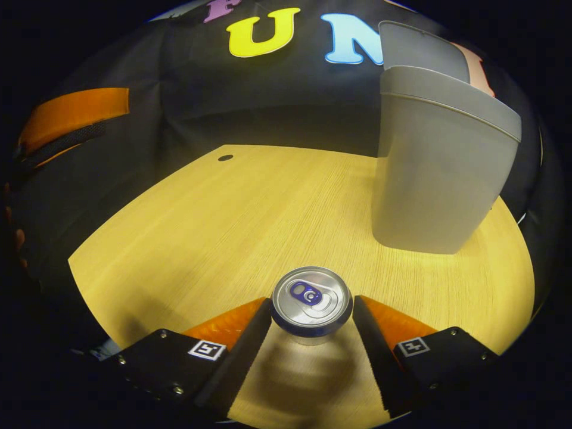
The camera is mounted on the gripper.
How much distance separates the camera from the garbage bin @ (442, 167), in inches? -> It's about 5.6 inches away.
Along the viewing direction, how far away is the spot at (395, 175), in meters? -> Approximately 0.186 meters.
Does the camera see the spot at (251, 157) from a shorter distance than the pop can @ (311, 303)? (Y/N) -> N
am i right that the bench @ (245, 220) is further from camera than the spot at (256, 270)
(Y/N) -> Y
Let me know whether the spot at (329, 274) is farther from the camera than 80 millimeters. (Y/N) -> Y
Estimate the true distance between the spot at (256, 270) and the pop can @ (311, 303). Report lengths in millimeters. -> approx 154 millimeters
